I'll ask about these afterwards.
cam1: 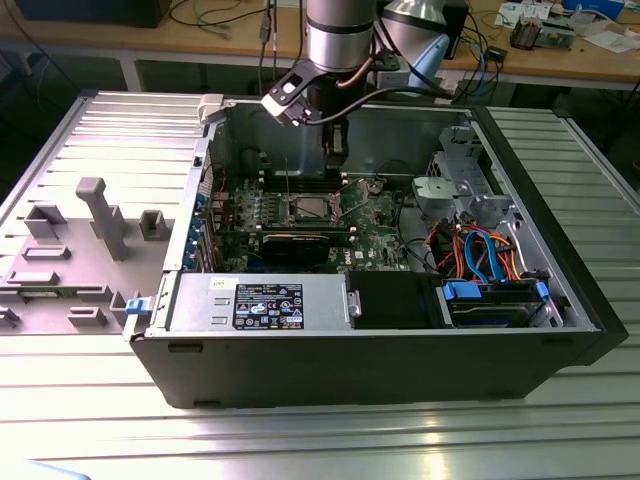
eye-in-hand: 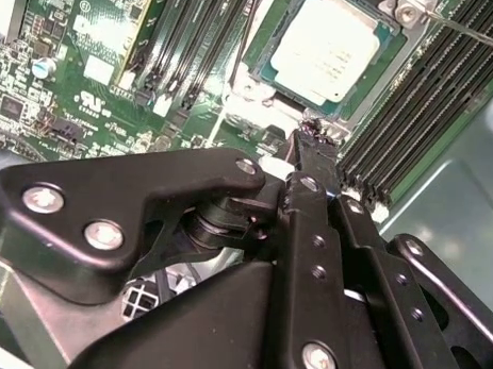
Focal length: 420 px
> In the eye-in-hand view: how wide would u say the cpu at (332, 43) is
About 43 mm
